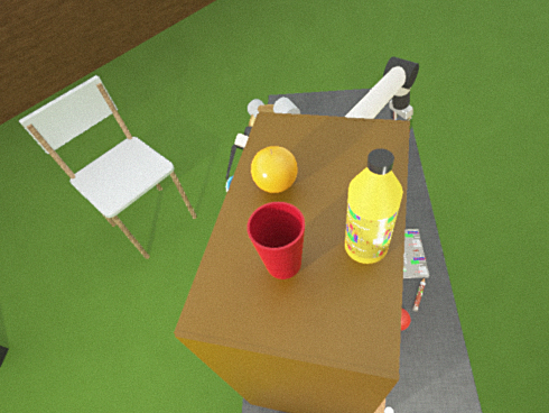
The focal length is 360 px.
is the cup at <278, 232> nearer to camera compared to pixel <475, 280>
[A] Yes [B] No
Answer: A
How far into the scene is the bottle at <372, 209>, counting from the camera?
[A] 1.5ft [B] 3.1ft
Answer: A
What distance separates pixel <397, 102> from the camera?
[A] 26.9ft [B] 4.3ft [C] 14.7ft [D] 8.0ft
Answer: B
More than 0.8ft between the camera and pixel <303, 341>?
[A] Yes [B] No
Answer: A
